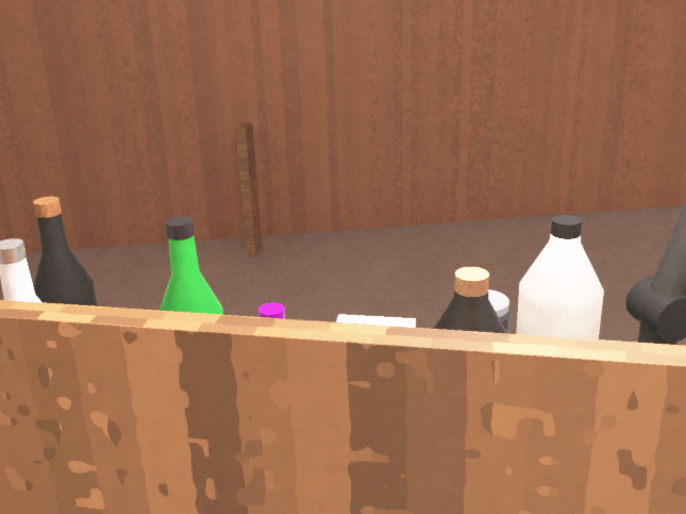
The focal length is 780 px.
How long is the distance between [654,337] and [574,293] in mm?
189

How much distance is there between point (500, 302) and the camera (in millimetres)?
1097

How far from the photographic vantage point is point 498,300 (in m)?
1.103

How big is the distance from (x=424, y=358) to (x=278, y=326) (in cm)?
8.0

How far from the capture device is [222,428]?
1.424 feet

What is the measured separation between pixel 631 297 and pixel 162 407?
682mm

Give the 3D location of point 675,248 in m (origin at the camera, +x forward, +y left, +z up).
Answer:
(0.899, -0.382, 0.010)

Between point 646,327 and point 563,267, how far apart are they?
197mm

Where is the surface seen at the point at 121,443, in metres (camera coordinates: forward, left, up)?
(0.453, 0.128, -0.108)

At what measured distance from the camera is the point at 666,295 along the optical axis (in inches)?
35.76

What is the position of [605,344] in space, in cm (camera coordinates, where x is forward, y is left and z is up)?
(38.6, -13.0, -4.3)

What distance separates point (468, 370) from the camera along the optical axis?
0.389 metres

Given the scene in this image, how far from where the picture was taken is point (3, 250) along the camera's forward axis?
81.6cm

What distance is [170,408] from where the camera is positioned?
0.436m

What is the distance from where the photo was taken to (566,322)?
814 mm

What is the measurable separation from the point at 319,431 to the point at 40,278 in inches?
26.15

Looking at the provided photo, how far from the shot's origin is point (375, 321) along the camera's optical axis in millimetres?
1124
